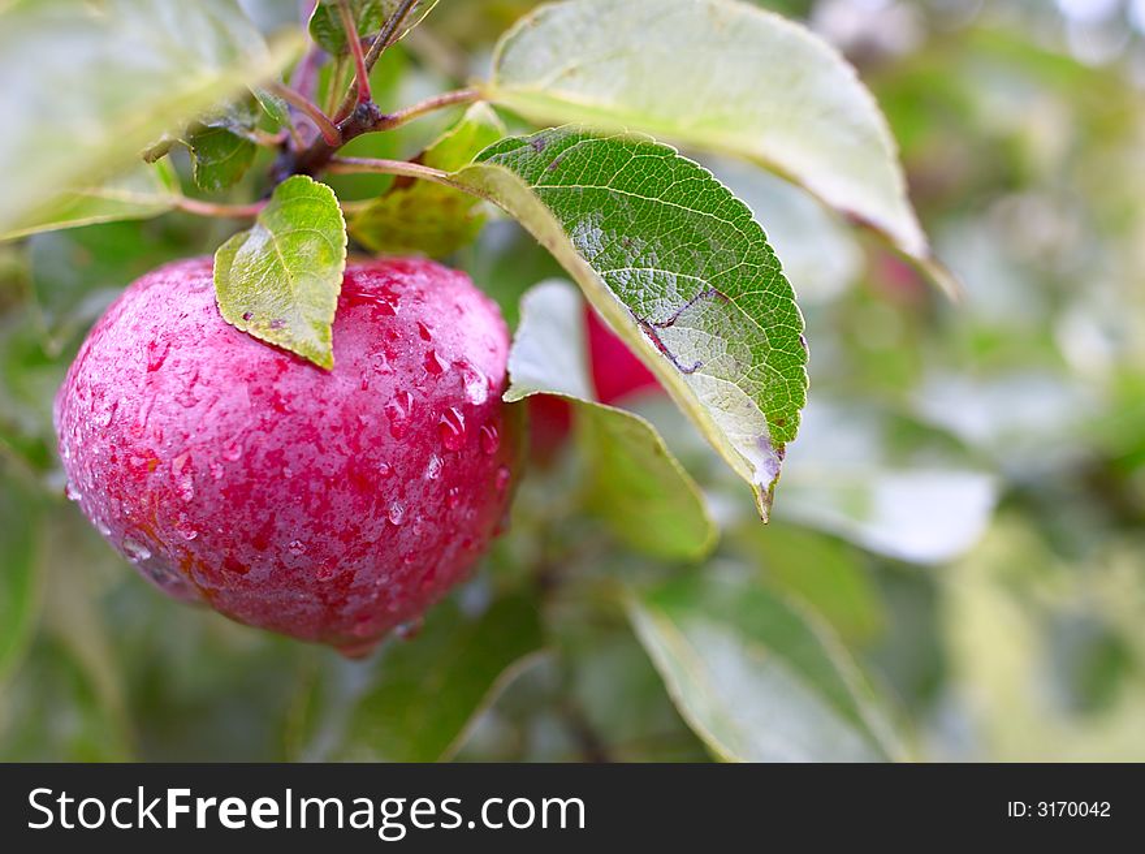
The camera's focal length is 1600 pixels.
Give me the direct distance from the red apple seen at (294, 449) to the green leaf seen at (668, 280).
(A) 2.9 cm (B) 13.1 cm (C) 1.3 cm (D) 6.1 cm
D
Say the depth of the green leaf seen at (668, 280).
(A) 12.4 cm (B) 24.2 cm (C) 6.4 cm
B
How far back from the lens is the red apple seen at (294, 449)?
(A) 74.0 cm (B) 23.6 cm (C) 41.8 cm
B
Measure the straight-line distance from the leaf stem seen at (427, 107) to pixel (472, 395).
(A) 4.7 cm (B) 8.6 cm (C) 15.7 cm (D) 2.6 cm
A
